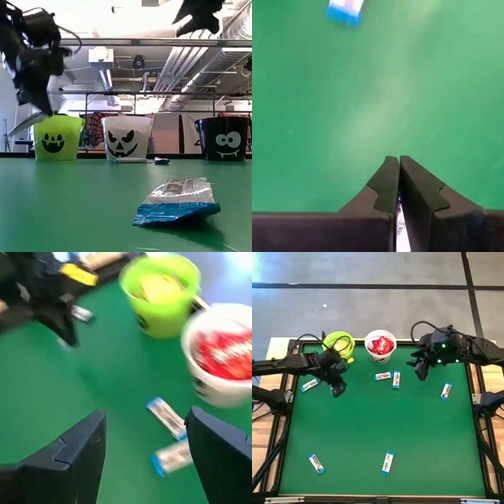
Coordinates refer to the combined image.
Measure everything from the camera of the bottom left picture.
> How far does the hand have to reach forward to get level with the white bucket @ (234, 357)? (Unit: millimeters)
226 mm
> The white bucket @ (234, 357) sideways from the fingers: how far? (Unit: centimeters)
right 14.5 cm
